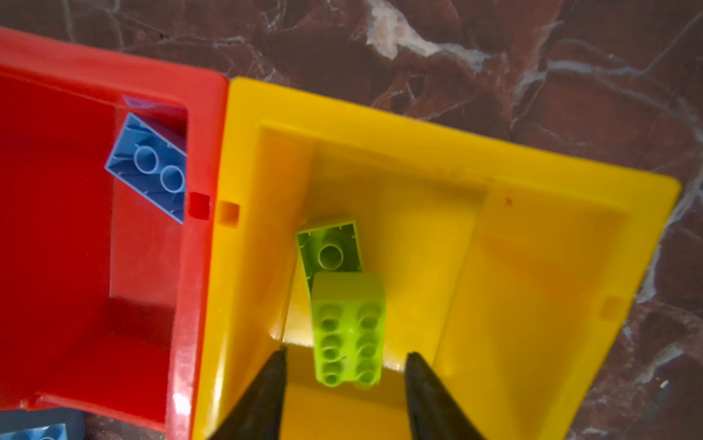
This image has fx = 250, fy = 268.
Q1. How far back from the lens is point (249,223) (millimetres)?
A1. 74 mm.

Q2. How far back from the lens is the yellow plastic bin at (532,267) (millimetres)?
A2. 94 mm.

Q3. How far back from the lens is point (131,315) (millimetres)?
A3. 169 mm.

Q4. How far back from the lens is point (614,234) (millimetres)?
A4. 68 mm.

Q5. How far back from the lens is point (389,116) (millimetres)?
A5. 65 mm.

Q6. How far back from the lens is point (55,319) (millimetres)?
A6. 137 mm.

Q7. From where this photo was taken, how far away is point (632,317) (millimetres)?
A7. 147 mm.

